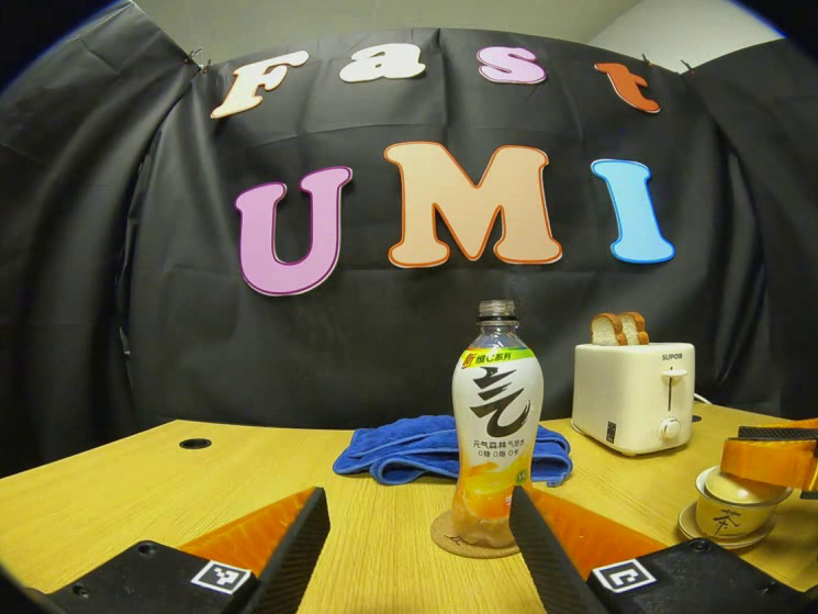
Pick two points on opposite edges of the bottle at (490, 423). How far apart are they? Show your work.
Actual span ≈ 5.5 cm
Edge pixels: (455, 423), (537, 424)
Apparent span = √((537 − 455)² + (424 − 423)²) = 82 px
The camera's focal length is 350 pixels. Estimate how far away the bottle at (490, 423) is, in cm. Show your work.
Depth = focal length × actual span / apparent span = 350 × 5.5 / 82 = 23.5 cm
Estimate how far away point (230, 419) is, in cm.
74.4
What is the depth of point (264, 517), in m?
0.105
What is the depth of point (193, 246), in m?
0.746
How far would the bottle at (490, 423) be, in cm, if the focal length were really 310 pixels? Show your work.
Depth = focal length × actual span / apparent span = 310 × 5.5 / 82 = 20.8 cm
